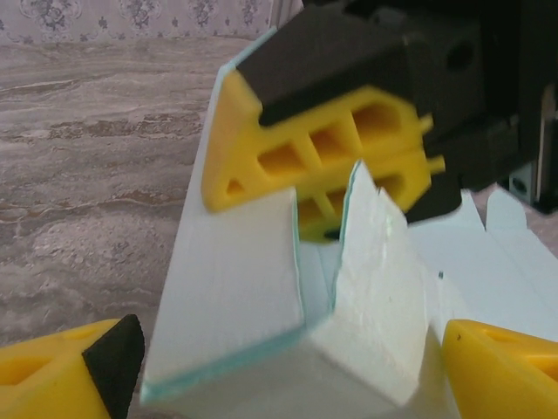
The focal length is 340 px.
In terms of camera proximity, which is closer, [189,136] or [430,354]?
[430,354]

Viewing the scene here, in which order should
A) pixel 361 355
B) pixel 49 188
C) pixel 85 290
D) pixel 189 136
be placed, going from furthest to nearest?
pixel 189 136 > pixel 49 188 > pixel 85 290 > pixel 361 355

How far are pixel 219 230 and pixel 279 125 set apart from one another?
3.2 centimetres

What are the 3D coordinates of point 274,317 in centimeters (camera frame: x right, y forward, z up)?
(-0.2, 6.6, -2.1)

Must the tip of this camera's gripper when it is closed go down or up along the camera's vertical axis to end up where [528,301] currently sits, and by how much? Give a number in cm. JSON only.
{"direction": "down", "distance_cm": 2.3}

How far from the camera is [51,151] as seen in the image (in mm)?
231

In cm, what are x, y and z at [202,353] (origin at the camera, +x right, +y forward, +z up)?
(-1.6, 6.8, -2.9)

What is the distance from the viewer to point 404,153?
0.082 metres

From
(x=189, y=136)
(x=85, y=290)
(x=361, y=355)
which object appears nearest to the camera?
(x=361, y=355)

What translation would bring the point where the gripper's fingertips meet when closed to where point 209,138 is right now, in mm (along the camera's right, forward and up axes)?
(-23, 8, 56)

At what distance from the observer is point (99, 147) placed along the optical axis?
247mm

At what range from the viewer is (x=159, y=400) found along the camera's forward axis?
0.068m

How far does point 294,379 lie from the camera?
6.4 centimetres

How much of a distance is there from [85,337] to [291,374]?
0.162 feet

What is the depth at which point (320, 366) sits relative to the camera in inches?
2.44

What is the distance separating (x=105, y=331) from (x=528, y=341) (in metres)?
0.096

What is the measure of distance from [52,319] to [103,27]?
43.5cm

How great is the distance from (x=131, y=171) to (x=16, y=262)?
0.092 m

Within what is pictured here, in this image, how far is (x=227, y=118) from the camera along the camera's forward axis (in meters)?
0.088

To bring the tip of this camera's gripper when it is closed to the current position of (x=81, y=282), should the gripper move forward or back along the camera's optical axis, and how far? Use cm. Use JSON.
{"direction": "forward", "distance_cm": 6.6}

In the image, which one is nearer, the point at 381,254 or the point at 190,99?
the point at 381,254

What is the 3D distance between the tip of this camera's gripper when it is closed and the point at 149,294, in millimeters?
95

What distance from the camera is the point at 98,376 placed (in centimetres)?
7.5

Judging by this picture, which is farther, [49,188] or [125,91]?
[125,91]

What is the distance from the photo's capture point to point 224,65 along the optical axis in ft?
1.500

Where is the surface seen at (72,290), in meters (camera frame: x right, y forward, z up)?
(-0.096, 0.155, -0.037)

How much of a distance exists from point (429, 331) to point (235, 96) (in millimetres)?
78
